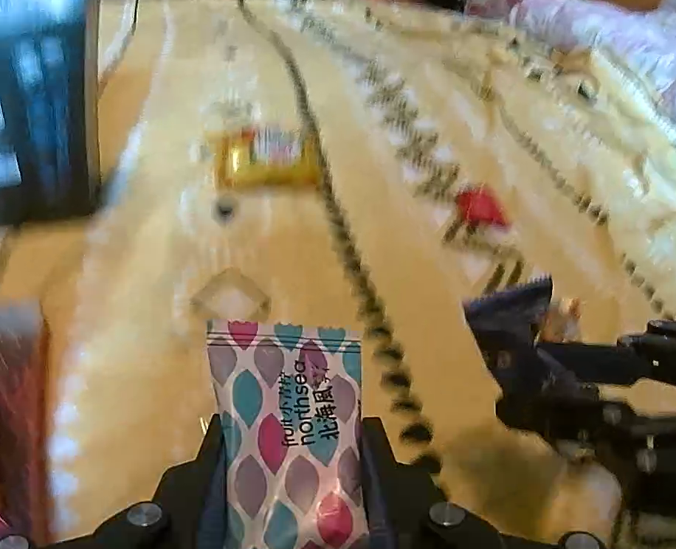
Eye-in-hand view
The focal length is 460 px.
Taking depth into account, what's the distance between the spot at pixel (238, 521) and the dark box at (28, 93)?
=> 28.6 cm
So how far is the leaf-patterned northsea packet at (286, 458) from the spot at pixel (595, 520)?
=> 20.6 cm
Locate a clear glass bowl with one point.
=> not in this picture
Say whether the yellow patterned bedspread at (452, 119) sits closer to the lens than the spot at pixel (30, 45) does.
=> no
